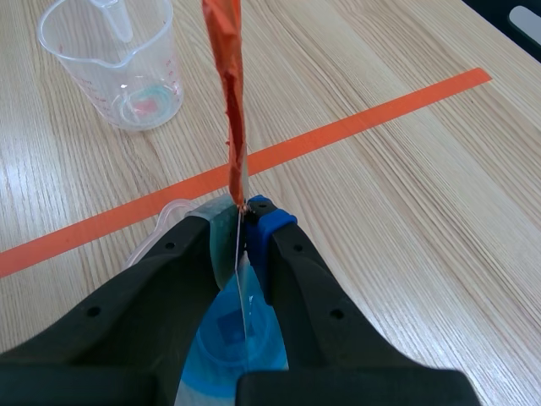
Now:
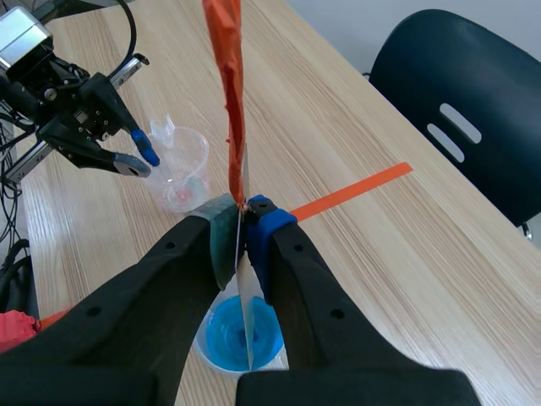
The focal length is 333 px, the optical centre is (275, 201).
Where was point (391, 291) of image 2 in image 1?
[473, 255]
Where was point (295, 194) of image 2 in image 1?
[314, 107]
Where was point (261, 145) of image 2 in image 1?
[264, 42]
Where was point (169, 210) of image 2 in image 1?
[120, 127]
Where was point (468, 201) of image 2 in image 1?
out of view
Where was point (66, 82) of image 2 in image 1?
out of view
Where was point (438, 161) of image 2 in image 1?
[529, 68]
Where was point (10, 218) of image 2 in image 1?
out of view
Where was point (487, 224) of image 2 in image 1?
out of view
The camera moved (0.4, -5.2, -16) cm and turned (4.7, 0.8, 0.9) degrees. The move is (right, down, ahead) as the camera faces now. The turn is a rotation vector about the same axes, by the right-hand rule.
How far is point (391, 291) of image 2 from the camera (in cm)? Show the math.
Match in image 1: (473, 255)
Lens distortion: small
With the camera's turn undone = (473, 255) rotated by (-4.7, -0.8, -0.9) degrees = (471, 280)
Parallax in x = 471 - 391 = 80 px
Pixels from centre = 471 - 275 = 196 px
Depth = (focal length × move right - pixels from centre × move ahead) / parallax = (333 × 0.4 - 196 × (-16)) / 80 = (133.2 - (-3136)) / 80 = 3269.2 / 80 = 40.9 cm
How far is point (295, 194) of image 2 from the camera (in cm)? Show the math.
Match in image 1: (314, 107)
Lens distortion: small
With the camera's turn undone = (314, 107) rotated by (-4.7, -0.8, -0.9) degrees = (307, 135)
Parallax in y = 135 - 194 = -59 px
Pixels from centre = 135 - 201 = -66 px
Depth = (focal length × move down - pixels from centre × move ahead) / parallax = (333 × (-5.2) - (-66) × (-16)) / (-59) = (-1731.6 - 1056) / (-59) = -2787.6 / (-59) = 47.2 cm
